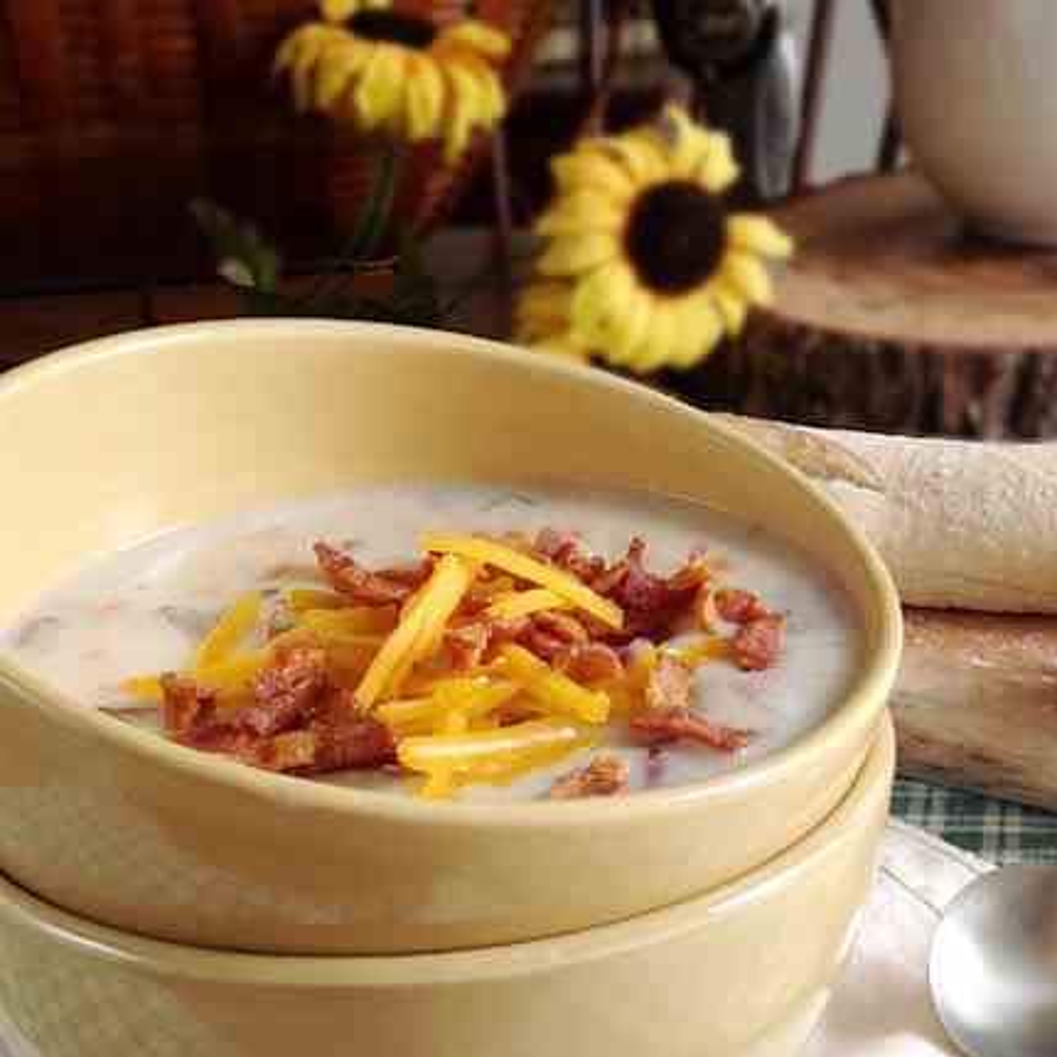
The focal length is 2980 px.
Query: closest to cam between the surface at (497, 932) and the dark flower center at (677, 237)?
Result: The surface at (497, 932)
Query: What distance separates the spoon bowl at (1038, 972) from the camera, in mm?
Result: 524 millimetres
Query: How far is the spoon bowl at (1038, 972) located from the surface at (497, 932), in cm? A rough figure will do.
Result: 13 centimetres
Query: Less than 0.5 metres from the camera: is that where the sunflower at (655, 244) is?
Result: No
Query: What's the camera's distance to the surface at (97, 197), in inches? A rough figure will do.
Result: 36 inches
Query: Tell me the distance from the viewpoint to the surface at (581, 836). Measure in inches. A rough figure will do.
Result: 17 inches
